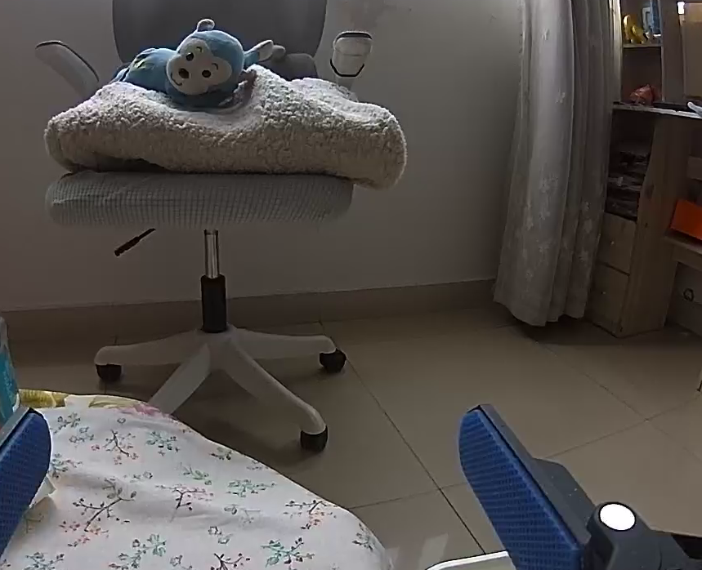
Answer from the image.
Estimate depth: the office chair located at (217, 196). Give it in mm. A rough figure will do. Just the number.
683
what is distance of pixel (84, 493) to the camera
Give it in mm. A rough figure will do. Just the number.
394
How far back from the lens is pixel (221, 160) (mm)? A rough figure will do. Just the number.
673
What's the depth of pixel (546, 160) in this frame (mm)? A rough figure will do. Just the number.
1309
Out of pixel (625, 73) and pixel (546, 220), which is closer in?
pixel (546, 220)
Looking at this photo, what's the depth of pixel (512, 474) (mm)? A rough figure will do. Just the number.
92
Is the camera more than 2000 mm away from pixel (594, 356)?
No.
